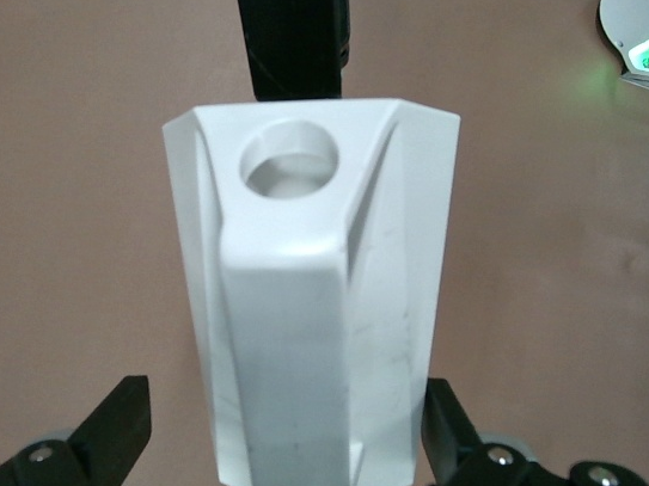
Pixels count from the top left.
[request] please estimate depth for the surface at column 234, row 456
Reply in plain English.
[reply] Its depth is about 140 millimetres.
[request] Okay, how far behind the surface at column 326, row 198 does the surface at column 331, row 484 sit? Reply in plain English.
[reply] Depth difference is 27 millimetres.
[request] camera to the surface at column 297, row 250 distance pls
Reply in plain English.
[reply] Estimated at 89 millimetres.
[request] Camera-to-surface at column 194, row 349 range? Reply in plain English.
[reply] Estimated at 544 millimetres.
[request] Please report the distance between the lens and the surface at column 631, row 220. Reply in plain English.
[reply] It's 665 millimetres away.
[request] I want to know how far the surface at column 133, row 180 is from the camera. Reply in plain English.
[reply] About 557 millimetres.
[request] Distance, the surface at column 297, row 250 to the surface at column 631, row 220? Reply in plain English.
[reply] Around 728 millimetres.
